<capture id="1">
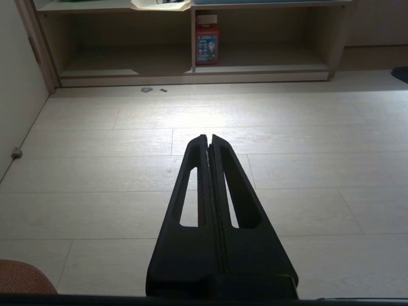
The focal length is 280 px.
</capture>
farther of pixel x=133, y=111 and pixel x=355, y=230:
pixel x=133, y=111
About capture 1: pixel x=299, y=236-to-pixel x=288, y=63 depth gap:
82 cm
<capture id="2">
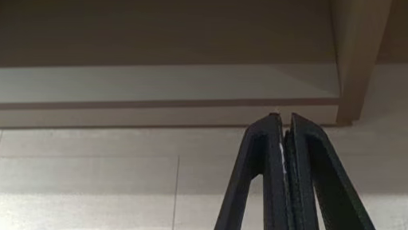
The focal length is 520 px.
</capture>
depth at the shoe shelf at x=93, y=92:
84 cm
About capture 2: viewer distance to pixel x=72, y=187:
83 cm
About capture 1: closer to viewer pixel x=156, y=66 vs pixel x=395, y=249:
pixel x=395, y=249
